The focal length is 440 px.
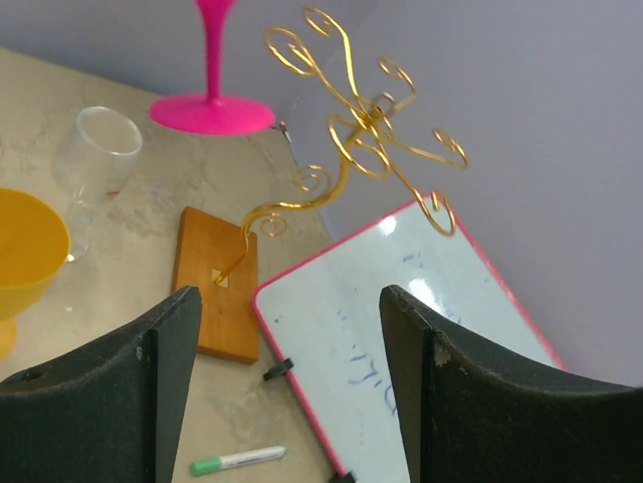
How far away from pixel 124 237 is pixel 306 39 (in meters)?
0.53

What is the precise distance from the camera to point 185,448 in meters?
0.45

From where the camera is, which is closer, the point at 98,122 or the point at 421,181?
the point at 98,122

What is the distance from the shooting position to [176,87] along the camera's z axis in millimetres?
792

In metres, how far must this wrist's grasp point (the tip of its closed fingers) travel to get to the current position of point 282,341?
0.43

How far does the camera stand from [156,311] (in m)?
0.11

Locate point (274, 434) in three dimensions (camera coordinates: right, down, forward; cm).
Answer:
(-5.8, 23.6, 52.6)

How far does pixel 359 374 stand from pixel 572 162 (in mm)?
386

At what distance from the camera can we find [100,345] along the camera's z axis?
0.293ft

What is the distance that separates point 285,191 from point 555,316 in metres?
0.49

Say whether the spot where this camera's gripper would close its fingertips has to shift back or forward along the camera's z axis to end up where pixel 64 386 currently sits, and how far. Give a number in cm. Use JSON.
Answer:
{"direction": "back", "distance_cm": 8.6}

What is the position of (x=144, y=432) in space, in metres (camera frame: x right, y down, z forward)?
(-0.038, 0.040, 0.089)

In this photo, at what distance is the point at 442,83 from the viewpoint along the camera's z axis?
2.360 ft

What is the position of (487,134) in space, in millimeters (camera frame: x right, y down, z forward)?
(244, -158, 662)

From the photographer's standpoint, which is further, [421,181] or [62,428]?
[421,181]

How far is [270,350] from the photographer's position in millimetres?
592

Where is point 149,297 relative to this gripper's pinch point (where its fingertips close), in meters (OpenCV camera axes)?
(-0.200, 0.050, 0.369)

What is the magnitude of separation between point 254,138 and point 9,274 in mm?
591

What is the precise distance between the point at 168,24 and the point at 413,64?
1.352 feet

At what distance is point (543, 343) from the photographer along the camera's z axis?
555mm

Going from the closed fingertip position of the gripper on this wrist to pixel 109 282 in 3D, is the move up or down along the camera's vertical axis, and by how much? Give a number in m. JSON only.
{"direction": "down", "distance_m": 0.030}

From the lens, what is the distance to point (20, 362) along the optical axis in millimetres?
390

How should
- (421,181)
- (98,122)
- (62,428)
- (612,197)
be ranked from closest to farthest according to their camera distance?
(62,428)
(98,122)
(612,197)
(421,181)

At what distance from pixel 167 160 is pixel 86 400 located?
0.66m

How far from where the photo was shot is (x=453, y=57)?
0.71m

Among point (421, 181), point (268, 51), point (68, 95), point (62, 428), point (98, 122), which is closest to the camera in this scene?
point (62, 428)

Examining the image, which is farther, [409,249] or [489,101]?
[489,101]
